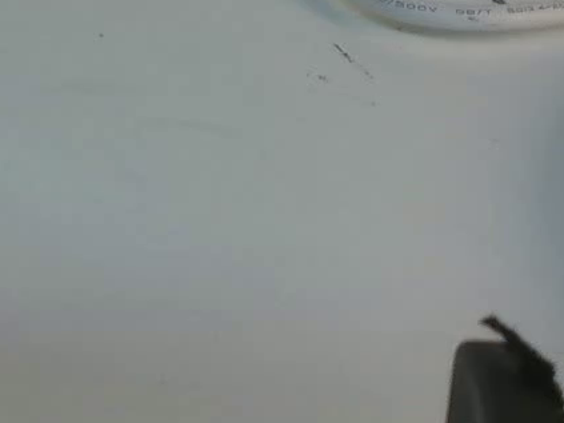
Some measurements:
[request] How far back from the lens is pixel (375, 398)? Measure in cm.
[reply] 25.0
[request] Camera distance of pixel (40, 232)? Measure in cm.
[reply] 25.3
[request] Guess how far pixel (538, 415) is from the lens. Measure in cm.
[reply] 10.3
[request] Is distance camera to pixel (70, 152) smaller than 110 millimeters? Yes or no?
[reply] No
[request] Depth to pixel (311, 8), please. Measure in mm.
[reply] 330
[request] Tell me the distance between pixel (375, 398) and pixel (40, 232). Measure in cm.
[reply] 7.7
